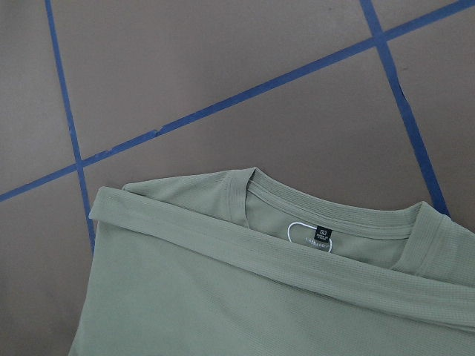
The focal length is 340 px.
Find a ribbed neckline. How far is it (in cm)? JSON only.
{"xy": [418, 222], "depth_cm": 31.0}
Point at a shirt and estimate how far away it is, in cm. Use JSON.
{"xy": [205, 268], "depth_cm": 37.7}
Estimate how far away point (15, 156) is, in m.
0.500
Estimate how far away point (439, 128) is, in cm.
31.1
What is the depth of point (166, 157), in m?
0.410
